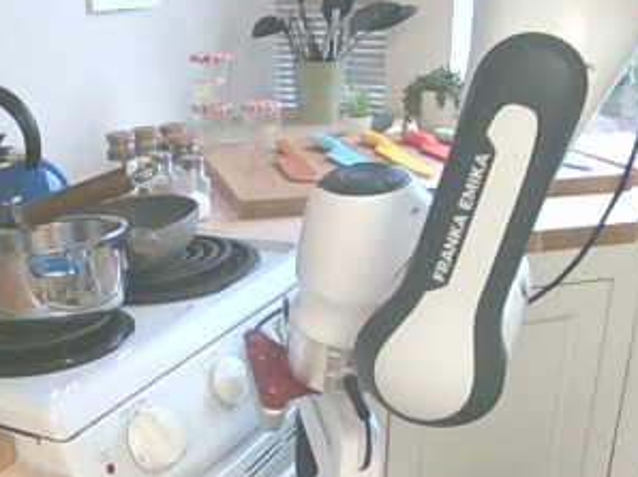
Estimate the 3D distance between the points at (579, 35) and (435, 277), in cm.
15.5
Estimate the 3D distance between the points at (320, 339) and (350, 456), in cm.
9.5
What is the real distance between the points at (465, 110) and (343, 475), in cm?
30.7
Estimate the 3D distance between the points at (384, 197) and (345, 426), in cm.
18.2
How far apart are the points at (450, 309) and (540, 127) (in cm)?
12.0
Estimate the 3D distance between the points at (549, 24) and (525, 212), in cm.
10.3
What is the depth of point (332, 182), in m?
0.629
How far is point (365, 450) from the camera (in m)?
0.650
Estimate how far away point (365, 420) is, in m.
0.649
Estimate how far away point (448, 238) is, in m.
0.510
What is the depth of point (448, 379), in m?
0.538
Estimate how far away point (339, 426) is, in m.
0.666
